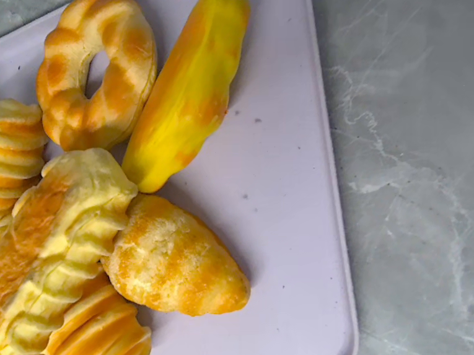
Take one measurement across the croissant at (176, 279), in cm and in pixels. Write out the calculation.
True size ≈ 5.8 cm
Opposite edges: (162, 310), (202, 223)
Size in the image = sqrt((202 - 162)^2 + (310 - 223)^2) = 96 px
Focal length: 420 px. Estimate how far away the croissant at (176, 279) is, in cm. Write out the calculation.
Depth = focal length * true size / size in the image = 420 * 5.8 / 96 = 25.4 cm
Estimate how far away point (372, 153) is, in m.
0.240
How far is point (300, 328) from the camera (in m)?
0.263
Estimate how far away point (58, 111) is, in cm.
29.1
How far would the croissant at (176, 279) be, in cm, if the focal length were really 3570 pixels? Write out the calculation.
Depth = focal length * true size / size in the image = 3570 * 5.8 / 96 = 215.7 cm
